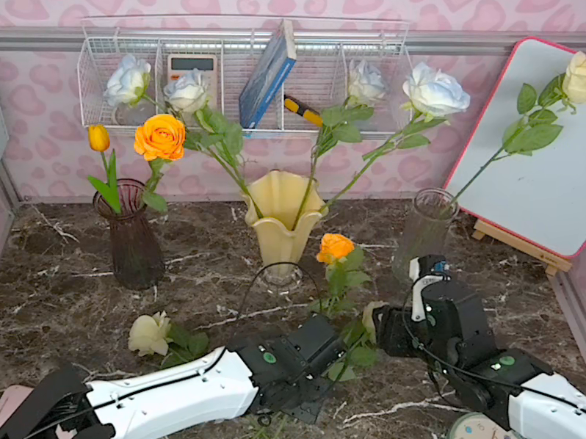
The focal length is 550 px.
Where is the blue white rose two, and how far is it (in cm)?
(365, 84), 83.8 cm
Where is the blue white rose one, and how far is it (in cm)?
(128, 84), 80.5 cm
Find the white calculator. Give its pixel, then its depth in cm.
(179, 64), 96.1 cm
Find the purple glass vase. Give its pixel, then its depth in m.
(137, 255), 1.060 m
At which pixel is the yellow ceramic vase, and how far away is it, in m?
(281, 205), 0.997 m
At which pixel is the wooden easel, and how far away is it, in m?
(550, 262), 1.081 m
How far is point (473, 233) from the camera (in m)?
1.149
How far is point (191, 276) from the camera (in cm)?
110.6
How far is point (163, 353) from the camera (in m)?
0.953
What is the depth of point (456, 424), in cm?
86.4
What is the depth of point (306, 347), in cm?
65.6
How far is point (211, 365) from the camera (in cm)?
57.2
